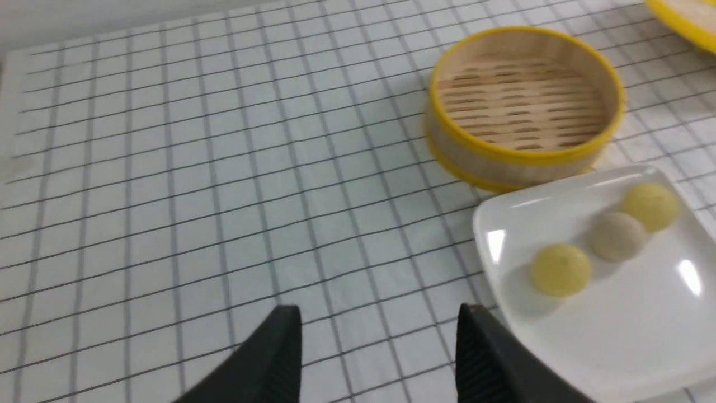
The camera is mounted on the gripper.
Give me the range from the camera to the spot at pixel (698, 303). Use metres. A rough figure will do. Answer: 0.49m.
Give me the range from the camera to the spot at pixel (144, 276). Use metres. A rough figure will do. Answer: 0.52m.
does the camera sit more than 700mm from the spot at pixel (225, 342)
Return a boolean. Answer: False
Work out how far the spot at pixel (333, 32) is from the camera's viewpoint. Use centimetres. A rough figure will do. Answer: 76cm.
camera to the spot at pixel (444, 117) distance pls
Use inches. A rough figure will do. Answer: 22in.
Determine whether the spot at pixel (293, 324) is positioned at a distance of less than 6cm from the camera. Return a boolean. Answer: False
